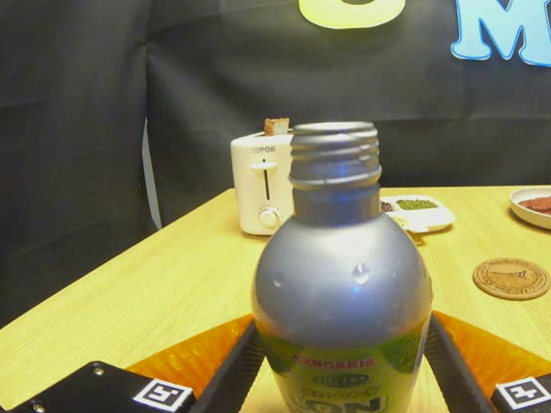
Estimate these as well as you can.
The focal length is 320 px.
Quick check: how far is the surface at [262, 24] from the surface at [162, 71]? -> 32.5 cm
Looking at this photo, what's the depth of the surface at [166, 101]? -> 82.2 cm
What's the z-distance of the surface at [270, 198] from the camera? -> 44.4 cm
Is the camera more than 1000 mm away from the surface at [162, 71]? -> No
